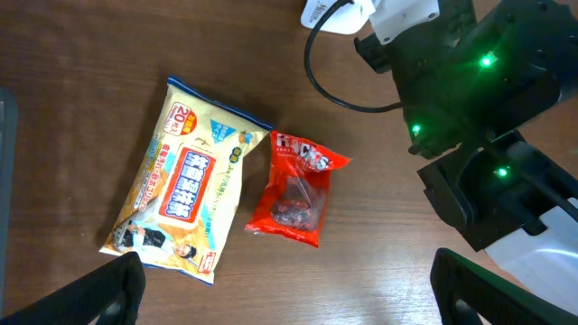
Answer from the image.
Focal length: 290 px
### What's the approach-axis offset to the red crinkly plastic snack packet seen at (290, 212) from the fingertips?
22.7 centimetres

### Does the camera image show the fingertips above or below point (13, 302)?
above

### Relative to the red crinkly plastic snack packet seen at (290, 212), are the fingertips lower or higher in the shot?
lower

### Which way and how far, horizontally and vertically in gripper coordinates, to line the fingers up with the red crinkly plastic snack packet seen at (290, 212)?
right by 0.1 centimetres, down by 14.1 centimetres

